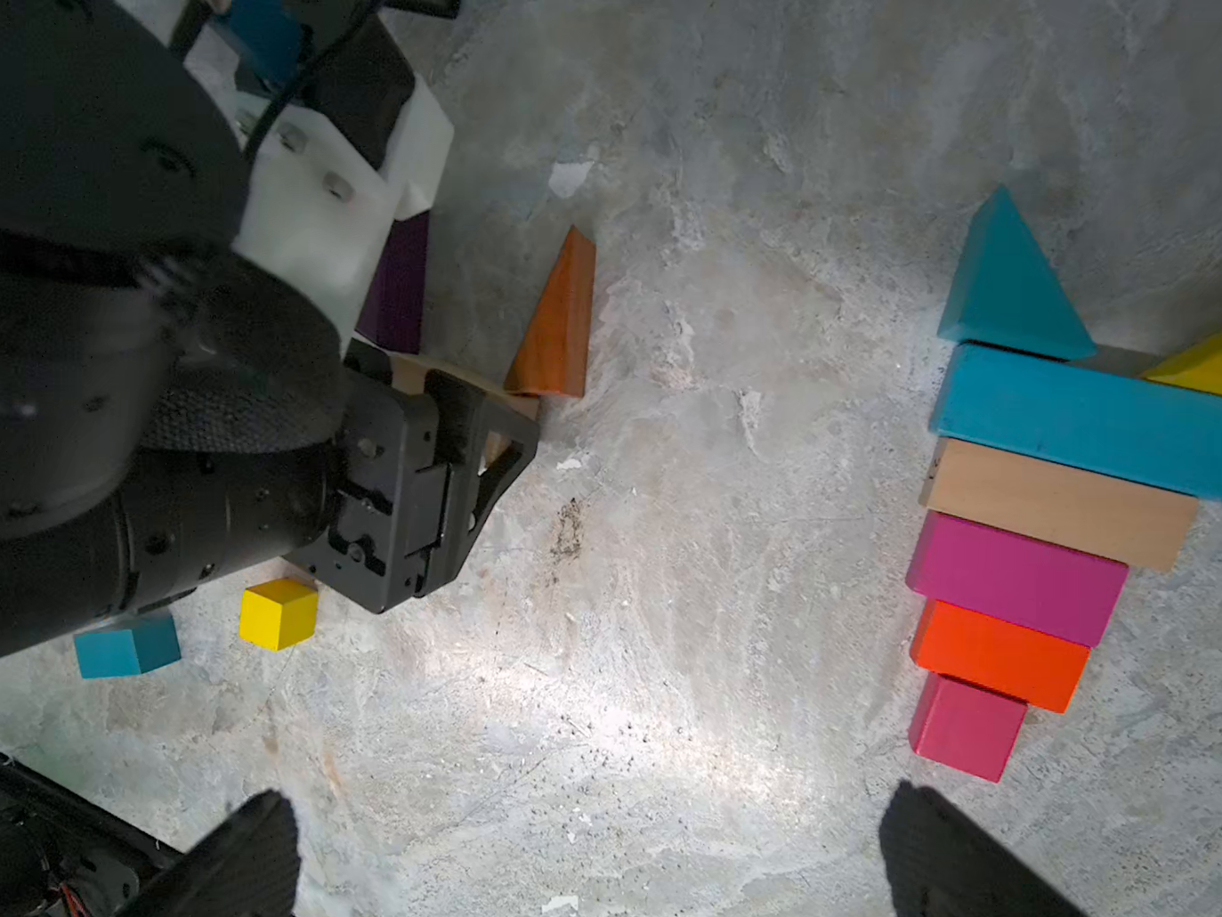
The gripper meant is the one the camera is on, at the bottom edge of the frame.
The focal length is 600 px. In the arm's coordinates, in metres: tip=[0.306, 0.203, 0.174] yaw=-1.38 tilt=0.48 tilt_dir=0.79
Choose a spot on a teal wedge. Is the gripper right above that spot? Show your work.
Teal wedge: at (1006, 278)
Where the gripper would land: (696, 628)
Offset right in the image ≈ 0.100 m
Offset up in the image ≈ 0.120 m
Image right, in the arm's axes = (cos(yaw), sin(yaw)) = (cos(-1.38), sin(-1.38)) = (0.190, -0.982)
Image up, in the arm's axes = (-sin(yaw), cos(yaw)) = (0.982, 0.190)
Move = offset right · image right + offset up · image up = 0.100 · (0.190, -0.982) + 0.120 · (0.982, 0.190) = (0.137, -0.075) m
Target = tip + move = (0.306, 0.203) + (0.137, -0.075) = (0.443, 0.128) m
Distance to move = √(0.137² + (-0.075)²) = 0.156 m
Lined up (within 0.02 m)? 0.156 ≥ 0.02, so no
